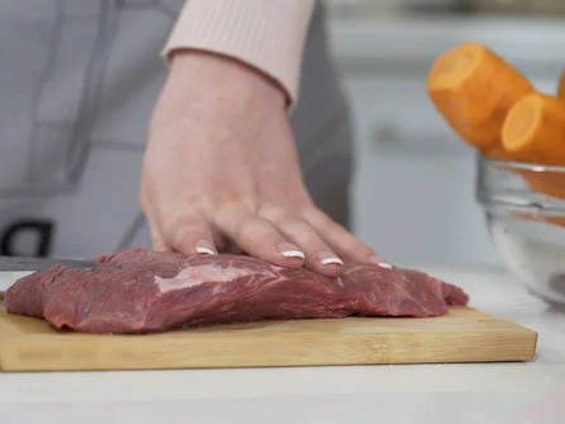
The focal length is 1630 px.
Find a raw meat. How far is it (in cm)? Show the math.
Pixel: (215, 293)
Edge pixels: (4, 297), (464, 293)
Span in the image = √((464 - 4)² + (297 - 293)²) = 460 px
Real span ≈ 23.2 cm
Depth = focal length × real span / span in the image = 1630 × 23.2 / 460 = 82.2 cm
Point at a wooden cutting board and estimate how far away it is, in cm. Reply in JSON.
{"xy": [232, 342], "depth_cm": 78.7}
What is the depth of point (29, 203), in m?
1.148
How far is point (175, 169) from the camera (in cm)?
96.8
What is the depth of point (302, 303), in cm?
84.3
